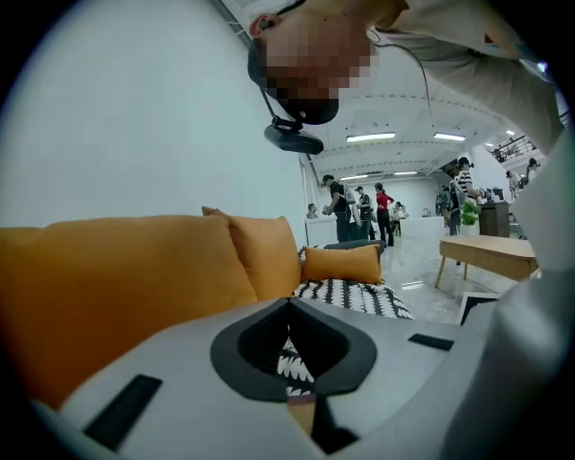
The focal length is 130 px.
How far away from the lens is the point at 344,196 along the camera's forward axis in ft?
7.349

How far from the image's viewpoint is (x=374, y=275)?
0.509 m

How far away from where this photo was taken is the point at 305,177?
3907 mm

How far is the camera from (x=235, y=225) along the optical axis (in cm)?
33.8

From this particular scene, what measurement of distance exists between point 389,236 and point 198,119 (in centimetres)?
373.6

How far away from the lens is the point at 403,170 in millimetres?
4189

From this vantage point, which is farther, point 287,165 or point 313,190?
point 313,190

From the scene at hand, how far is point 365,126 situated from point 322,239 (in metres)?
2.787

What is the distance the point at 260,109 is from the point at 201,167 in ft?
3.515

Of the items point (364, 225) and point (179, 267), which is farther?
point (364, 225)

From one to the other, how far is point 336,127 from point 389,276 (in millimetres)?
3063

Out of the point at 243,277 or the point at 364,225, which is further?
the point at 364,225

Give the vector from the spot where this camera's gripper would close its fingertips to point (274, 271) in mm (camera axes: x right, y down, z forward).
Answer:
(-47, 79, 311)

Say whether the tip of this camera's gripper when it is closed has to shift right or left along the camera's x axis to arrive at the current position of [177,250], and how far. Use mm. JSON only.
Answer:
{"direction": "left", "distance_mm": 170}

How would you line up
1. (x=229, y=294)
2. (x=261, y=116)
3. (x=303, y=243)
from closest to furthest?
(x=229, y=294) → (x=261, y=116) → (x=303, y=243)

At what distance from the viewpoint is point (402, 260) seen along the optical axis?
1771 millimetres

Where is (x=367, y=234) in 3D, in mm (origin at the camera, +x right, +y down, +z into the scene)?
(2055, 116, 3146)

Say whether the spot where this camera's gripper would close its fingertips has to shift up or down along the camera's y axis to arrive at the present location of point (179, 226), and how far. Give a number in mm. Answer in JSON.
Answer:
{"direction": "up", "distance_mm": 59}

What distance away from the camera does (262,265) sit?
36.8cm

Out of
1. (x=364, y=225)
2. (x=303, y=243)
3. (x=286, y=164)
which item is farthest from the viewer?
(x=364, y=225)

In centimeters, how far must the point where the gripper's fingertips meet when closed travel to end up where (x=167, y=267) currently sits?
17.6

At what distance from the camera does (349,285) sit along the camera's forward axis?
19.80 inches

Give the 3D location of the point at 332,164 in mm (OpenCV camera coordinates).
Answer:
(1657, -2361, 4475)

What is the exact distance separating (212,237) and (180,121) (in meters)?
0.506

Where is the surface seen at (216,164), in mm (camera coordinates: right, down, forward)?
(-319, -301, 548)

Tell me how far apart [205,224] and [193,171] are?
1.138 feet

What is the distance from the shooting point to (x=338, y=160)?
4.109 m
